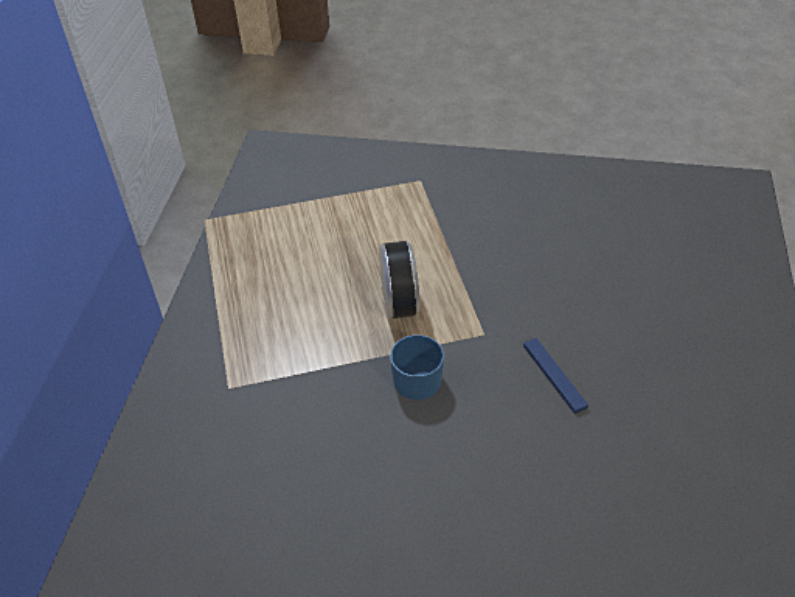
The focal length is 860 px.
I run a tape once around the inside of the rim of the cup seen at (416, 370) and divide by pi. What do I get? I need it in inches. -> approx. 2.1 inches
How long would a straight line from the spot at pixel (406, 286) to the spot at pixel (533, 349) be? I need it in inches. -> approx. 6.1 inches
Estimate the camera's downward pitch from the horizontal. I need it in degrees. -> approx. 48°
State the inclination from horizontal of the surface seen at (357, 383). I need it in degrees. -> approx. 0°
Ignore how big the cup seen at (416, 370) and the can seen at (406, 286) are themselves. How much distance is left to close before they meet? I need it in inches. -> approx. 1.6 inches
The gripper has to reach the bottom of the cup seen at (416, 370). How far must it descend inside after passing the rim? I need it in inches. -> approx. 1.4 inches
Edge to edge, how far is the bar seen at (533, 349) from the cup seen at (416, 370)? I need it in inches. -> approx. 3.9 inches
